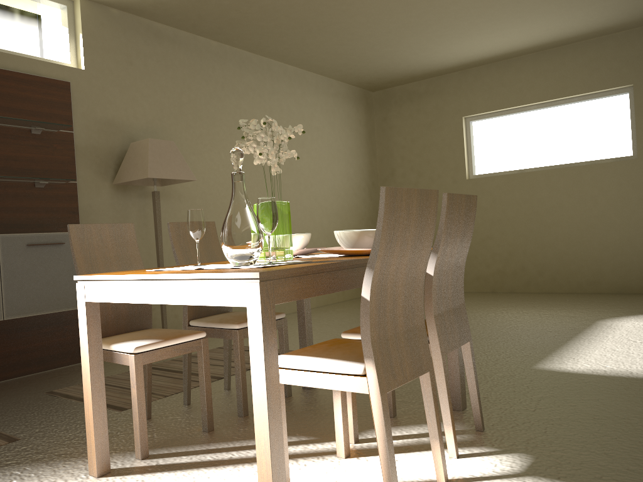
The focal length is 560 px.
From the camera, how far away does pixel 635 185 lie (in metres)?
6.32

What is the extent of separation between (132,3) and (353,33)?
2235mm

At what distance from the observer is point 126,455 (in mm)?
2378

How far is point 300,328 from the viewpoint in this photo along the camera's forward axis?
3259mm

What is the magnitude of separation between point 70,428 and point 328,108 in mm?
5480

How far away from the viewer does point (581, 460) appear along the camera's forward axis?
2.04m

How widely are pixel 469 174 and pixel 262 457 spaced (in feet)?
21.4

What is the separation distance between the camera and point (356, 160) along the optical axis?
7.88 meters

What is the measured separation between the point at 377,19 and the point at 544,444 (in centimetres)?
447

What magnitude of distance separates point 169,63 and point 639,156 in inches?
204

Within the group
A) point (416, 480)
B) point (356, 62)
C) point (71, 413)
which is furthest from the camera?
point (356, 62)

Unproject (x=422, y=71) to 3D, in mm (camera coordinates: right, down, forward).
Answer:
(1343, -2255, 7420)

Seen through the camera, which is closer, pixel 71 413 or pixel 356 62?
pixel 71 413

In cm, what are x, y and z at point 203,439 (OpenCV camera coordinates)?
(-53, 90, 252)

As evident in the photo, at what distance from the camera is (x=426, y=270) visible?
1.96 meters

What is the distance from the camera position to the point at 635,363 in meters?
3.36

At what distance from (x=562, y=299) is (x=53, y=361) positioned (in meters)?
5.24

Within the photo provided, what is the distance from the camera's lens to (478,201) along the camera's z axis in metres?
7.42

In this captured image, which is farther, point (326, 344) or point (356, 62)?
point (356, 62)

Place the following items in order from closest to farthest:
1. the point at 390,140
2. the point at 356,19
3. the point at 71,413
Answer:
1. the point at 71,413
2. the point at 356,19
3. the point at 390,140

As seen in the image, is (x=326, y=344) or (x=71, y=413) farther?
(x=71, y=413)

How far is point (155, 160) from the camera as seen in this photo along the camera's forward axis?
14.9ft

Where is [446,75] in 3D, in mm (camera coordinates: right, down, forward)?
(1713, -2262, 7613)
